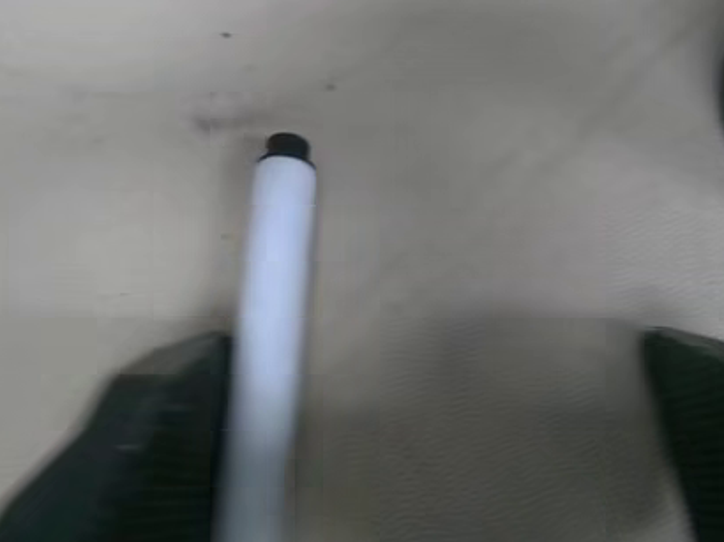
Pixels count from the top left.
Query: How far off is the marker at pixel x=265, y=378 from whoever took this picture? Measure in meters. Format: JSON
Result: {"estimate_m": 0.093}
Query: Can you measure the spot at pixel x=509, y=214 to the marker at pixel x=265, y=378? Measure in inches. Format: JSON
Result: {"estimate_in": 1.8}
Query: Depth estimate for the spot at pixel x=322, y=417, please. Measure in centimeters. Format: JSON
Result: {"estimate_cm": 9.7}
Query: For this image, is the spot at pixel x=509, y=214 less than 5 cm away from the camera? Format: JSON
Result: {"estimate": false}
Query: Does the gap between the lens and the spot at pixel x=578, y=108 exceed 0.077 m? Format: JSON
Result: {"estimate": true}
